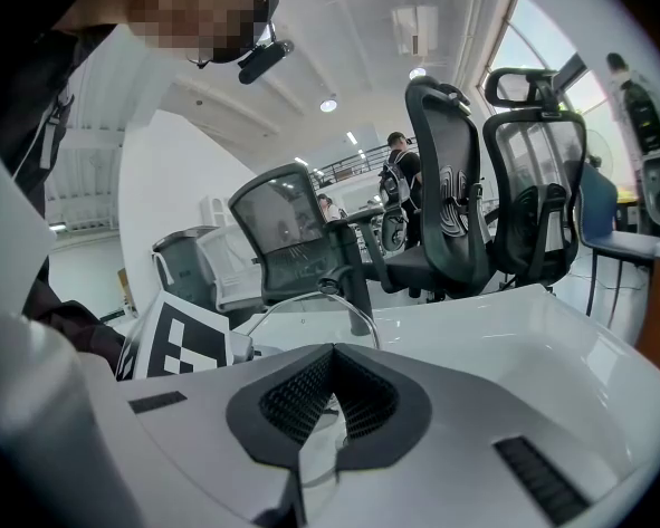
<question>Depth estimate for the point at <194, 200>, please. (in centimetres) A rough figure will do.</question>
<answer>204 centimeters</answer>
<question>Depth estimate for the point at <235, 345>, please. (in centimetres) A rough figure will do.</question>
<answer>12 centimeters</answer>
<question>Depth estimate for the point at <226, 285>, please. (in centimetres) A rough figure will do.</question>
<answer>108 centimeters</answer>
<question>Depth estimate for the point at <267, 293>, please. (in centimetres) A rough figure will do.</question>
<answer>85 centimeters</answer>
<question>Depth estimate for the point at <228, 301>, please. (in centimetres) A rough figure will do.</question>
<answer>105 centimeters</answer>
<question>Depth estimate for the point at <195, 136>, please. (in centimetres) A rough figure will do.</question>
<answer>202 centimeters</answer>
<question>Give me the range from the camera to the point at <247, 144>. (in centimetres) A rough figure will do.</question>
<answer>439 centimeters</answer>
